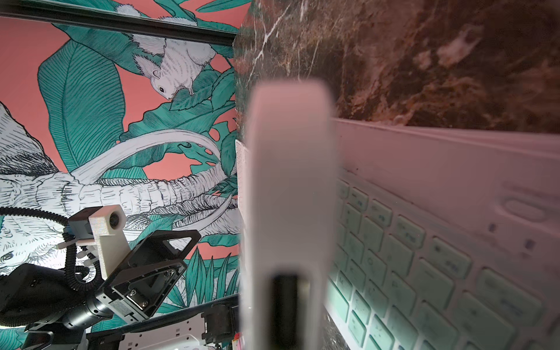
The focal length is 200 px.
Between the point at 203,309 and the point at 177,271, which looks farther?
the point at 203,309

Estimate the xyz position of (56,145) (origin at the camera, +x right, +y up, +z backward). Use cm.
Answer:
(-64.0, 9.2, -56.7)

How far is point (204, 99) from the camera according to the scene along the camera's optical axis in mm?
671

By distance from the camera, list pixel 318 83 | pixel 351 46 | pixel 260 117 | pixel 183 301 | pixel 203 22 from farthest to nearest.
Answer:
pixel 183 301 → pixel 203 22 → pixel 318 83 → pixel 351 46 → pixel 260 117

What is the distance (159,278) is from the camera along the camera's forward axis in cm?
25.7

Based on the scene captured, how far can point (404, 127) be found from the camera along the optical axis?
0.12 meters

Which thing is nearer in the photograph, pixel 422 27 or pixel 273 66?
pixel 422 27

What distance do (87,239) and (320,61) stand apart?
335mm

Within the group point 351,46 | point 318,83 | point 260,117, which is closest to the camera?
point 260,117

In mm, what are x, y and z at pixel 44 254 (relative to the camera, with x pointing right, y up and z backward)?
(-744, -222, -624)

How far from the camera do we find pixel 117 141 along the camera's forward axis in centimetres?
61.6

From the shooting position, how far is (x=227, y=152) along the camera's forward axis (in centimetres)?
74.3

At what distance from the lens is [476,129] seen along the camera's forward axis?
85 mm

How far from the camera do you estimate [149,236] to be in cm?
31.1

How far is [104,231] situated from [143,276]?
2.84 inches

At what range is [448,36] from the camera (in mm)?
92

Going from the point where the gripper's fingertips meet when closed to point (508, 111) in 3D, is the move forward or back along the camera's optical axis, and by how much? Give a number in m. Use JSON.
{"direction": "back", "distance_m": 0.019}

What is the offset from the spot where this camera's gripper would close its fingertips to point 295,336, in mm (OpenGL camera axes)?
(5, 5, 34)

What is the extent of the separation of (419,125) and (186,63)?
28.14 inches

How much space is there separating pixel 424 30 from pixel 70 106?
817mm

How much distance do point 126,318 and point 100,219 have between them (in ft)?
0.39

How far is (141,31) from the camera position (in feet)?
1.84

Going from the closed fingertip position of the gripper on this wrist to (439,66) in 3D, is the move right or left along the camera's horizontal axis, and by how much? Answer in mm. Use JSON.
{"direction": "right", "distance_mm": 79}

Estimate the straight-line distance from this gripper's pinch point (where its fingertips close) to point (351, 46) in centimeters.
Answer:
16.5

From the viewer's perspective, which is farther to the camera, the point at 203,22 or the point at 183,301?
the point at 183,301

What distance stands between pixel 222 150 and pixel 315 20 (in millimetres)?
598

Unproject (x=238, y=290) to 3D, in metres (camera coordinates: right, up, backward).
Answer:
(-0.183, -0.489, -0.929)
